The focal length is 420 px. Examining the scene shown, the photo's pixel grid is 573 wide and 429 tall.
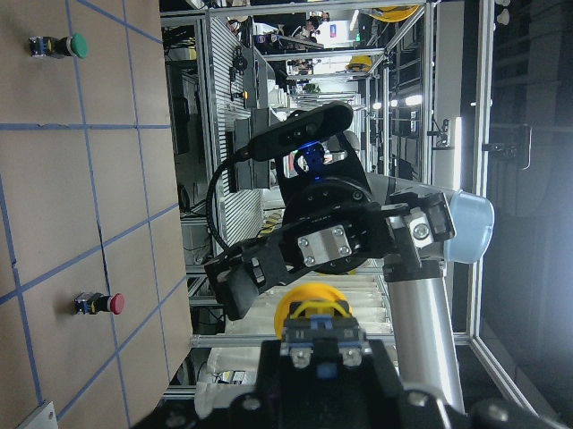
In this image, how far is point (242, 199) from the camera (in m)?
2.40

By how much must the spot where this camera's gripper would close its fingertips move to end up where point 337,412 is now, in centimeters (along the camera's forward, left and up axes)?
(-3.0, -0.3, -0.4)

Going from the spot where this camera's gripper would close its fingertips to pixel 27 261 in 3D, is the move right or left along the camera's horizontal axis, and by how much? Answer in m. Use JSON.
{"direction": "left", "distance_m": 0.414}

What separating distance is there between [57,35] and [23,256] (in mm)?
390

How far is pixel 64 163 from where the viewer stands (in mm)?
737

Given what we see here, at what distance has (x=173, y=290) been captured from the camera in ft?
4.11

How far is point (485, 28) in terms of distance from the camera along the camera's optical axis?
1160mm

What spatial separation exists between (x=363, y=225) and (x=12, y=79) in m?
0.61

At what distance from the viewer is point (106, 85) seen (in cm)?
88.1

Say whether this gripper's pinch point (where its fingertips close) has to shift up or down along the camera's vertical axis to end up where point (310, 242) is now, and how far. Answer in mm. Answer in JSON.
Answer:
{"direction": "up", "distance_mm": 41}

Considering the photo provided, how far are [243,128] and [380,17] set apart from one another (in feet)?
2.62

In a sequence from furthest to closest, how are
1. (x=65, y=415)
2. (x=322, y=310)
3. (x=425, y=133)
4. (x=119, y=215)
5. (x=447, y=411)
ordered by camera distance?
(x=425, y=133) > (x=119, y=215) > (x=65, y=415) > (x=322, y=310) > (x=447, y=411)

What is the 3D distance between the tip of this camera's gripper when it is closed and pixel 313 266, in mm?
107

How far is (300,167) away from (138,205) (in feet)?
2.61

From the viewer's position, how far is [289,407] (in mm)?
129

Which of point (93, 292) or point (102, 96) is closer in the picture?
point (93, 292)

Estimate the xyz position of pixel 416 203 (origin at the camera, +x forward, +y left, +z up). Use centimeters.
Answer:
(24.3, -7.5, 0.8)

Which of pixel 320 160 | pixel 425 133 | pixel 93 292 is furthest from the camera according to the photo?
pixel 425 133

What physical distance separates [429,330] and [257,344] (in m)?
1.10

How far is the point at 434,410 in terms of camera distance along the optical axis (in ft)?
0.35

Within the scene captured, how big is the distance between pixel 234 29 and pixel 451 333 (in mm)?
2289

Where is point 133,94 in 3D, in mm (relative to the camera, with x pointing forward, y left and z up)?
(1012, 378, 298)

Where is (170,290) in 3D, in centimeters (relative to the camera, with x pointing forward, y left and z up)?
(122.7, 35.0, -21.9)

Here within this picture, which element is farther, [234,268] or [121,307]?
[121,307]

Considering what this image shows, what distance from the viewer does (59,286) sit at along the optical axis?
2.333 ft

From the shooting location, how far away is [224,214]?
197.1cm

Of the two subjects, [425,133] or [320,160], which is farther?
[425,133]
